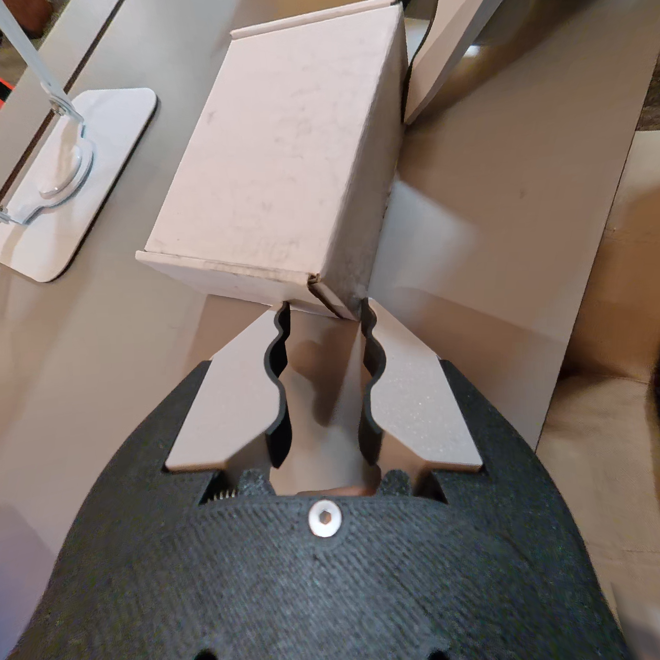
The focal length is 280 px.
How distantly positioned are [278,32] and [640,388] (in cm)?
30.5

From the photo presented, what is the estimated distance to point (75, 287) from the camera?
0.248 meters

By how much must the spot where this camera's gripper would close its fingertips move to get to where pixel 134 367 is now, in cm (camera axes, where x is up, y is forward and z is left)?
(-4.2, 4.8, 14.2)

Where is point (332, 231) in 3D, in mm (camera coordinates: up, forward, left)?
(40, 114, -1)

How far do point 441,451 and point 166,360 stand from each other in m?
0.190

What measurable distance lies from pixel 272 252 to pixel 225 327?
8.5 cm

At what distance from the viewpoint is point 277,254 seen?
118mm

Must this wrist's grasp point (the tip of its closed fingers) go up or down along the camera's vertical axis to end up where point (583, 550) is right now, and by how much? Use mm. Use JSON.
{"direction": "down", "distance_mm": 54}

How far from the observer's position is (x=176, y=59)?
29.5 cm

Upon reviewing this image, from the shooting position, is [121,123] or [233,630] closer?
[233,630]

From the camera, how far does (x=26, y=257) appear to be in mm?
281

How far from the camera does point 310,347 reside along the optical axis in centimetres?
16.2

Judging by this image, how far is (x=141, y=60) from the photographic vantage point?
12.54 inches

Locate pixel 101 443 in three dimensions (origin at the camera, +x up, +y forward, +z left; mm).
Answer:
(-79, 193, 159)

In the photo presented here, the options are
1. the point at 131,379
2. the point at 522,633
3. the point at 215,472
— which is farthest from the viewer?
the point at 131,379

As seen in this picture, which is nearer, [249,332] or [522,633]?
[522,633]

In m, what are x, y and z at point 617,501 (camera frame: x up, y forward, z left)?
(-0.102, 0.164, -0.170)

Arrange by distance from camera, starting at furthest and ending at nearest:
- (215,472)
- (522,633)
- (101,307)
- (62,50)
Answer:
(62,50), (101,307), (215,472), (522,633)

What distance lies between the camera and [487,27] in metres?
0.145

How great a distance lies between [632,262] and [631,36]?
0.126 metres

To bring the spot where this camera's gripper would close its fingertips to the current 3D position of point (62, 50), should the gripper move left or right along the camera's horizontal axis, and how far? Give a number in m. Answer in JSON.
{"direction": "left", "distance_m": 0.391}

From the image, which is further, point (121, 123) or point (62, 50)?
point (62, 50)

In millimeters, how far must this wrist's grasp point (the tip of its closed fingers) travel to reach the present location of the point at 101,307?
205

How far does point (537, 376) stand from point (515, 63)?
18.6 cm

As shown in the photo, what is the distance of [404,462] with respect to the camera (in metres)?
0.067

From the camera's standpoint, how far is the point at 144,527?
52 millimetres

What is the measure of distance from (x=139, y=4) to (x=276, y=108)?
0.438 metres
